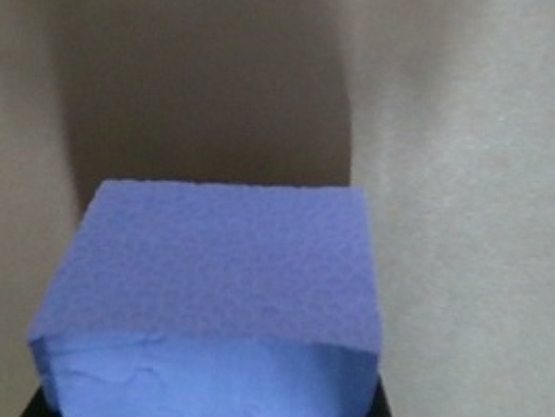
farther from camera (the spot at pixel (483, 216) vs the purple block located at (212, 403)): The spot at pixel (483, 216)
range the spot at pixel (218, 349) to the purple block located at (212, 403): 11 mm
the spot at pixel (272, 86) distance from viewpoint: 185 mm
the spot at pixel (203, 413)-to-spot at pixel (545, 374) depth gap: 78 mm
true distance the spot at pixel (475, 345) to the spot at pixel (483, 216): 38 mm
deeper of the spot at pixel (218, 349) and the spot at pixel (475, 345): The spot at pixel (475, 345)
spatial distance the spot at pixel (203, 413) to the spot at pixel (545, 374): 114 mm
